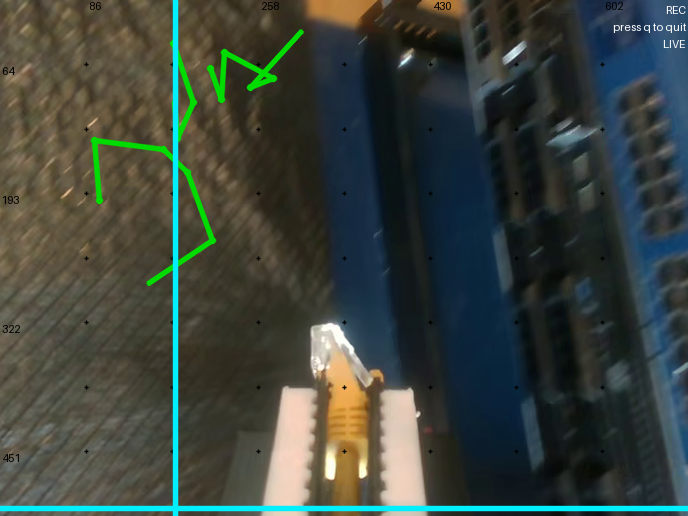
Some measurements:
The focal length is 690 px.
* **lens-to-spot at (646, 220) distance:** 37.2 cm
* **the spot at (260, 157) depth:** 47.8 cm
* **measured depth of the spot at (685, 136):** 36.0 cm
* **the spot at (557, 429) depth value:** 40.6 cm
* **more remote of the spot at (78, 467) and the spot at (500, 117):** the spot at (500, 117)
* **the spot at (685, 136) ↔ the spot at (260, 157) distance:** 26.4 cm
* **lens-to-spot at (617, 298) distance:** 37.6 cm
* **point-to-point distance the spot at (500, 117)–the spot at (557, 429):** 19.8 cm
